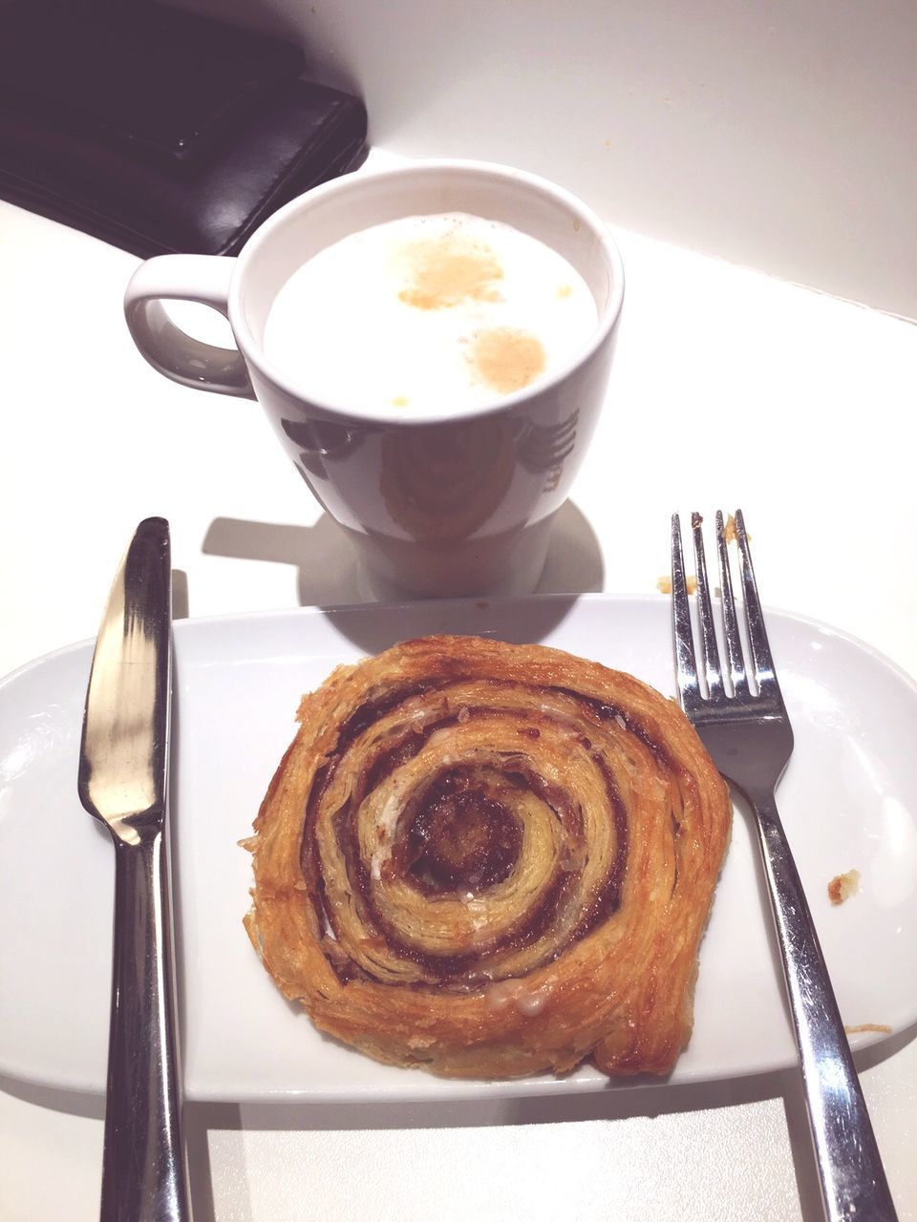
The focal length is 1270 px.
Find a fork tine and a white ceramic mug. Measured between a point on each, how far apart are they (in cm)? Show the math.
Fork tine: pixel (681, 623), depth: about 31.5 cm
White ceramic mug: pixel (407, 458), depth: about 27.3 cm
Offset in the image plane: about 7.6 cm
Depth offset = 31.5 - 27.3 = 4.2 cm
Straight-line distance = sqrt(offset in the image plane^2 + depth offset^2) = sqrt(7.6^2 + 4.2^2) = 8.7 cm
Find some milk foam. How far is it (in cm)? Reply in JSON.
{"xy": [428, 315], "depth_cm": 30.5}
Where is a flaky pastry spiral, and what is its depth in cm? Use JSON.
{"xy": [492, 860], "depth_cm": 27.8}
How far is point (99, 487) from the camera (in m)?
0.387
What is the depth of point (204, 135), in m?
0.415
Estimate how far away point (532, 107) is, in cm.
42.4
